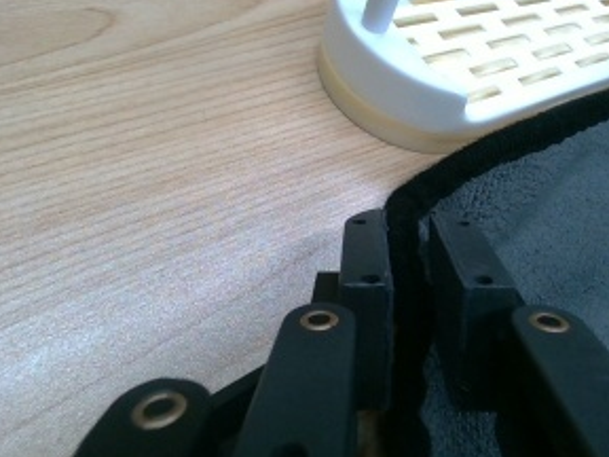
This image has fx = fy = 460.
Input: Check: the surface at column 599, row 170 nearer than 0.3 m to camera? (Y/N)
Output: Y.
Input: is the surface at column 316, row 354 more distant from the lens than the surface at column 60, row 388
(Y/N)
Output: N.
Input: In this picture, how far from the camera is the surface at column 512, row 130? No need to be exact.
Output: The distance from the camera to the surface at column 512, row 130 is 0.13 m.
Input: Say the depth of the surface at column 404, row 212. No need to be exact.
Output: The surface at column 404, row 212 has a depth from the camera of 0.11 m.
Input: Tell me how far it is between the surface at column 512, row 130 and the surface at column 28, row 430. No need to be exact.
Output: A straight line from the surface at column 512, row 130 to the surface at column 28, row 430 would be 0.14 m long.
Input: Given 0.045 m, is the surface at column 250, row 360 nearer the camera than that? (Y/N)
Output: N.
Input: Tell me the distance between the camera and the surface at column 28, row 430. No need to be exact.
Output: The surface at column 28, row 430 appears at a camera distance of 0.09 m.
